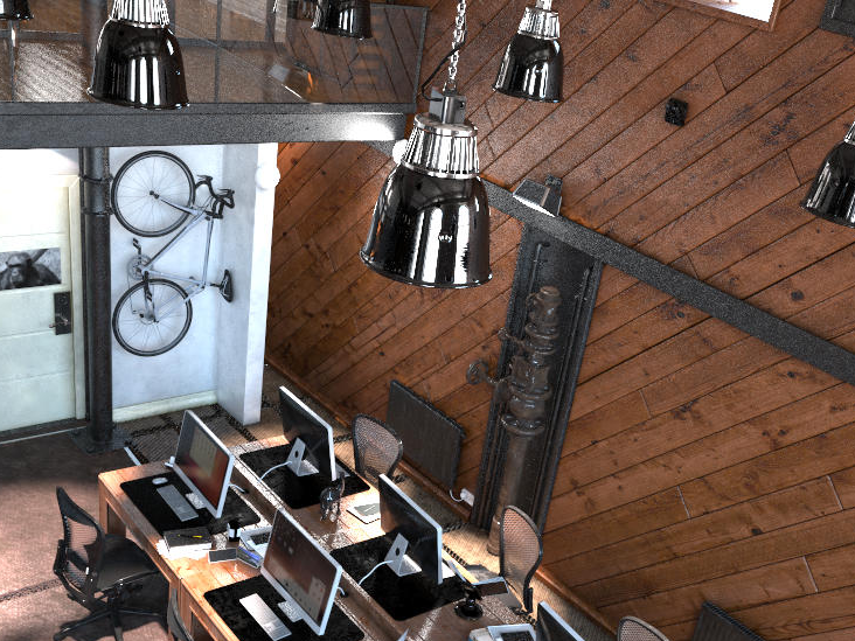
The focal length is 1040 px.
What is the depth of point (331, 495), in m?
7.385
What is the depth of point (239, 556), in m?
6.787
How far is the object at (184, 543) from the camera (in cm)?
687.5
